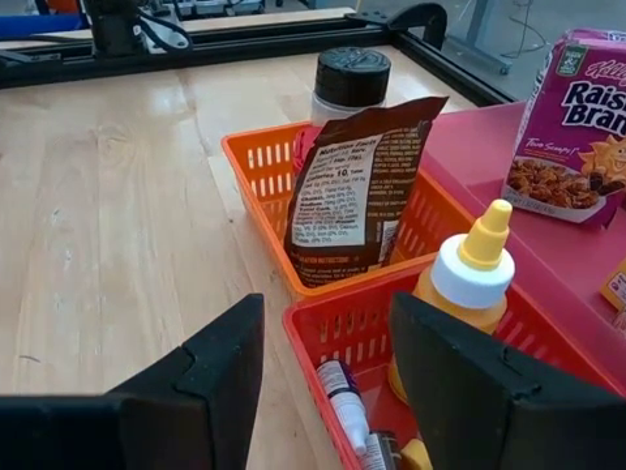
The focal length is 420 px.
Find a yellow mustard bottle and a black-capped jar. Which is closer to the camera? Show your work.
Yellow mustard bottle: at (468, 294), depth ≈ 15.0 cm
Black-capped jar: at (351, 80), depth ≈ 24.2 cm
Comparison: 15.0 < 24.2
Closer to the camera: yellow mustard bottle
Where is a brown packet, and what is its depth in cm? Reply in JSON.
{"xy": [361, 183], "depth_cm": 21.1}
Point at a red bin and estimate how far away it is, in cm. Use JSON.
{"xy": [367, 336], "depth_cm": 21.7}
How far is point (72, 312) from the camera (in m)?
0.25
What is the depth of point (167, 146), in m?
0.39
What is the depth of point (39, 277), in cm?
27.4
